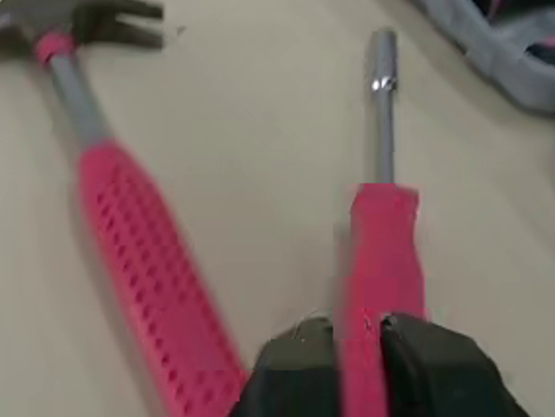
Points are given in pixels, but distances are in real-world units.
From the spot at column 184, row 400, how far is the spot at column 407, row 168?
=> roughly 10.2 centimetres
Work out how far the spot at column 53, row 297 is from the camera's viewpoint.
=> roughly 18.2 centimetres
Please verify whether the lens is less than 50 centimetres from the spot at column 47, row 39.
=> yes
